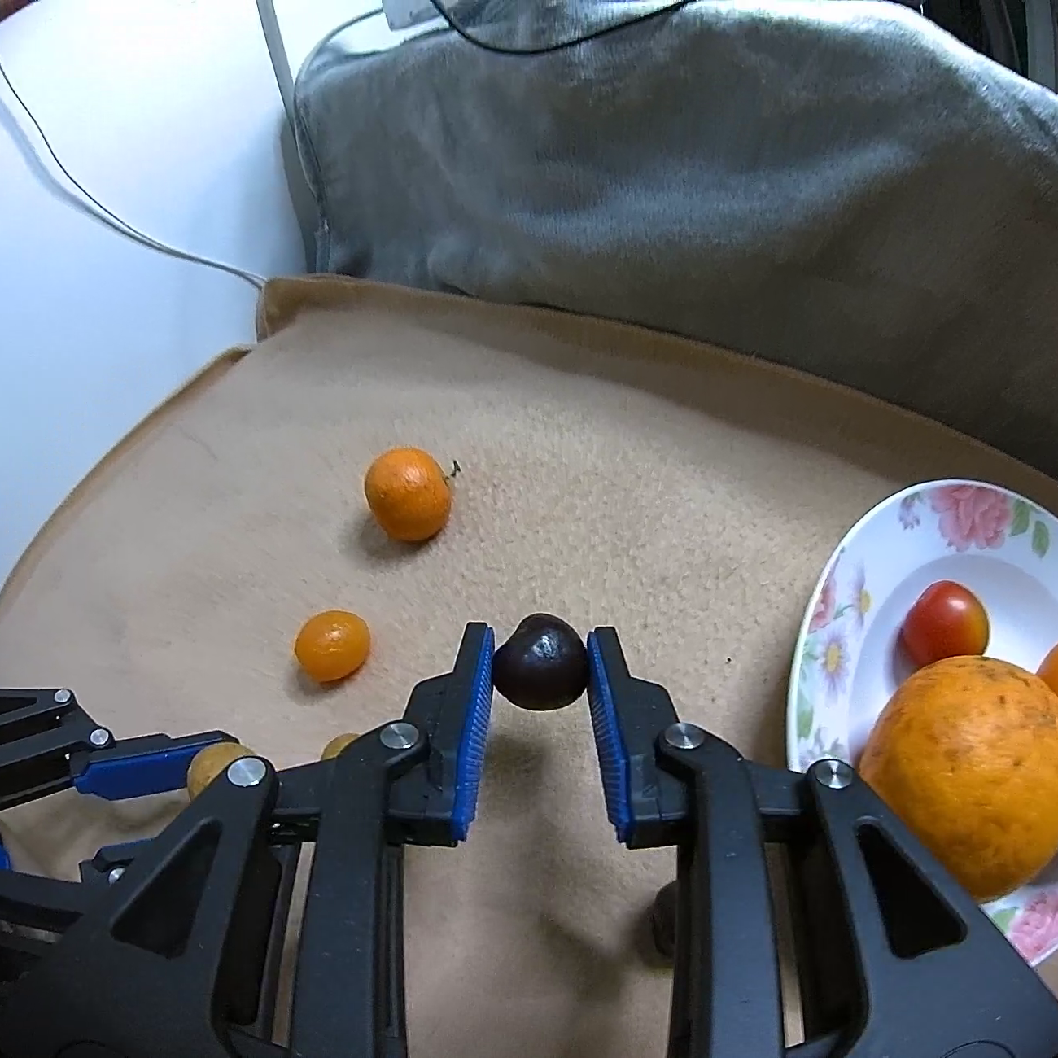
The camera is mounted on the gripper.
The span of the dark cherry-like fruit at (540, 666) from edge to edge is 22 millimetres.
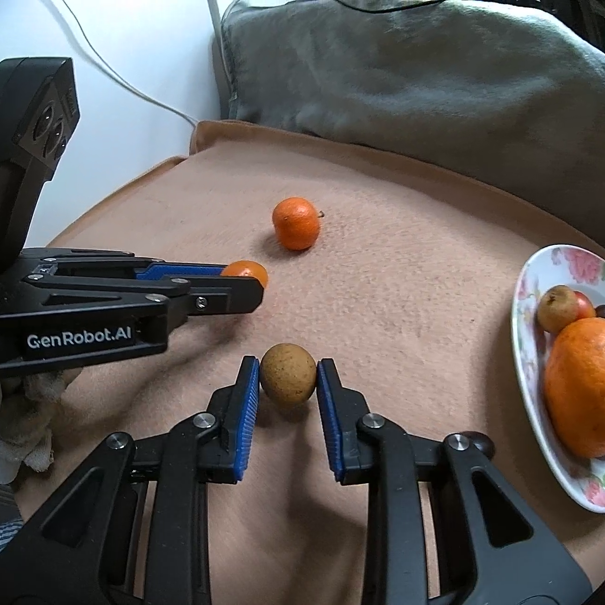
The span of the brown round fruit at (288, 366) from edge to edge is 26 millimetres.
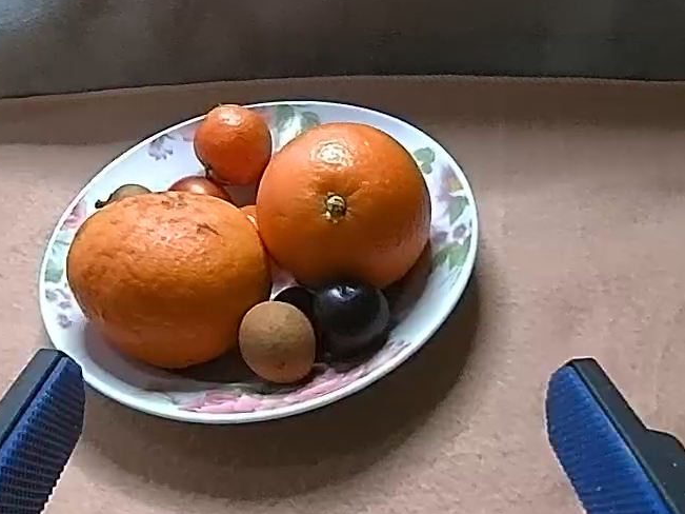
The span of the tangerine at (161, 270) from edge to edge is 65 millimetres.
